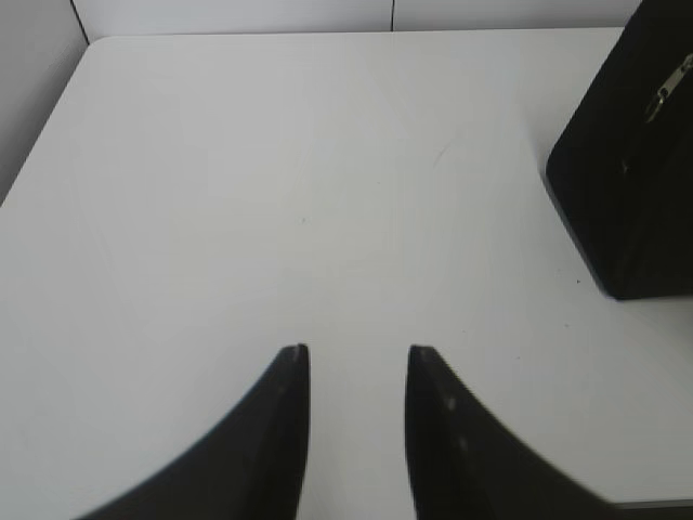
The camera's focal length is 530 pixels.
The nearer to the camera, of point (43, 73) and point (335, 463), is point (335, 463).
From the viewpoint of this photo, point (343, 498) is 12.2 inches away.
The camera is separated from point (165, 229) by 17.5 inches.
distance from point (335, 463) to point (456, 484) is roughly 10.7 inches
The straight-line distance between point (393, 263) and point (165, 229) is 7.5 inches.
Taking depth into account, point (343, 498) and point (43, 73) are 20.5 inches apart.
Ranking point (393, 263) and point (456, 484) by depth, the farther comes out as point (393, 263).
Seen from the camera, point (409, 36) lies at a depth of 26.2 inches.
